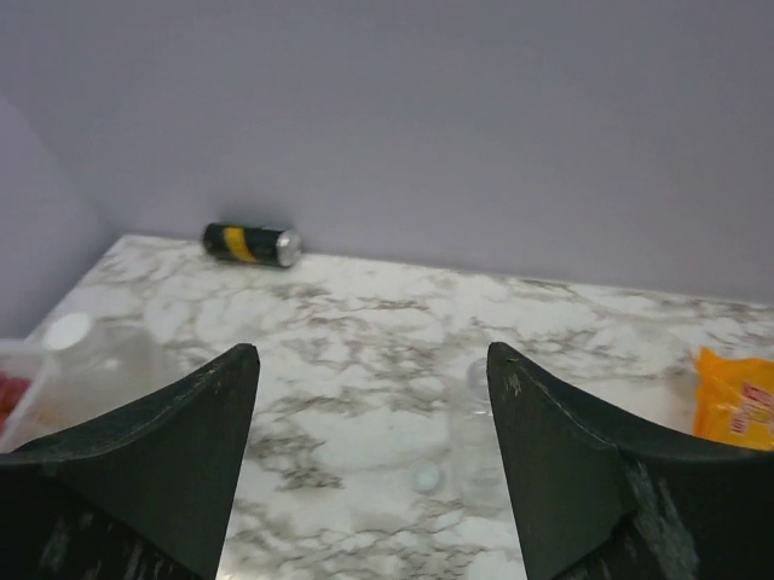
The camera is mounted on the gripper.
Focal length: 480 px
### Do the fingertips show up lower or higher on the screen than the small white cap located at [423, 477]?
higher

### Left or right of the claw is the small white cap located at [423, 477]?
right

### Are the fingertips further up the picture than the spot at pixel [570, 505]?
yes

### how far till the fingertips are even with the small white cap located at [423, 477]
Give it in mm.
approximately 87 millimetres

